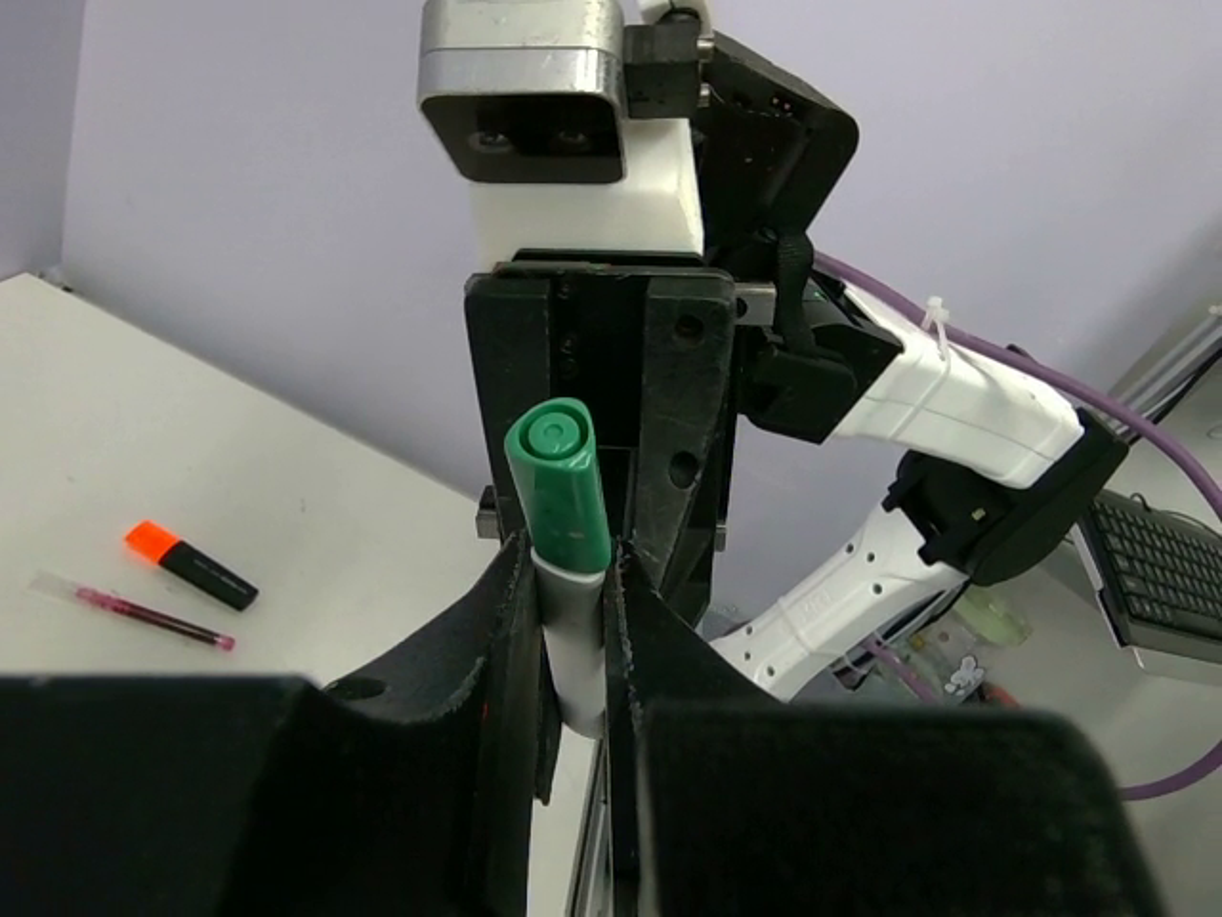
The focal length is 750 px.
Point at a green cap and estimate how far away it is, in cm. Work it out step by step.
Pixel: (548, 444)
Endpoints: (520, 494), (599, 482)
Span in the image = √((599 - 520)² + (494 - 482)²) = 80 px
Actual span ≈ 1.2 cm
Depth = focal length · actual span / span in the image = 750 · 1.2 / 80 = 11.2 cm
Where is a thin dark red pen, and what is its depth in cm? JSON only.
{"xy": [48, 583], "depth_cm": 53.5}
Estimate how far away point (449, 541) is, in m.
0.764
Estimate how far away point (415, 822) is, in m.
0.045
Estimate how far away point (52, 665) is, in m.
0.497
